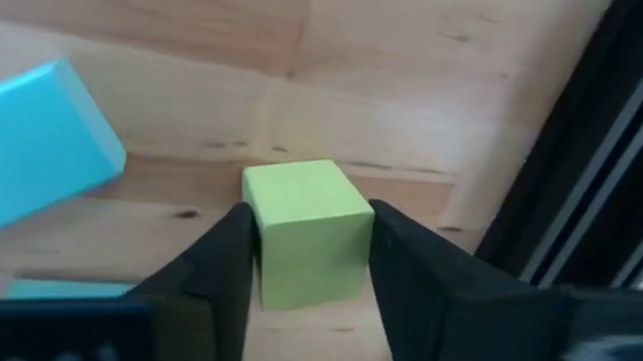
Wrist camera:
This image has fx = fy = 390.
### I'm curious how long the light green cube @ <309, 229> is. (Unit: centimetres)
4.0

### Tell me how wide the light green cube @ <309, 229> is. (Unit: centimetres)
2.8

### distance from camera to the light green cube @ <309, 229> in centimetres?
9.4

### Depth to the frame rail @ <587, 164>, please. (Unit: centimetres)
13.1

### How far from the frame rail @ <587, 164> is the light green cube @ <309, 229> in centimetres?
10.6

